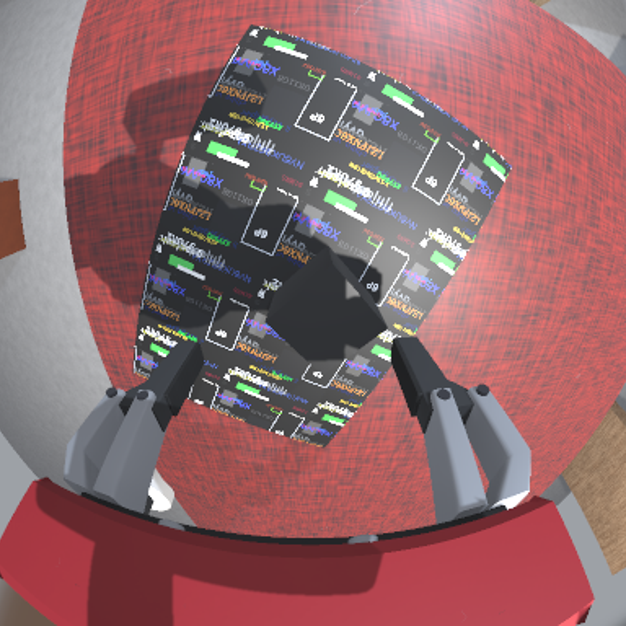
For the fingertips to be even with the book at pixel 290,196, the arm must advance 3 cm.
According to the wrist camera, the block at pixel 325,312 sits relative to the claw's center line at 2 cm up.
Centering the claw on the book at pixel 290,196 means moving it 0 cm to the left and 6 cm up.
To touch the spot at 354,370, the robot must shift its gripper 3 cm to the right, 3 cm down and 3 cm forward.
In the photo, the block at pixel 325,312 is found to the right of the gripper.
For a straight-on approach to the spot at 445,261, shift the end effector 8 cm to the right and 3 cm up.
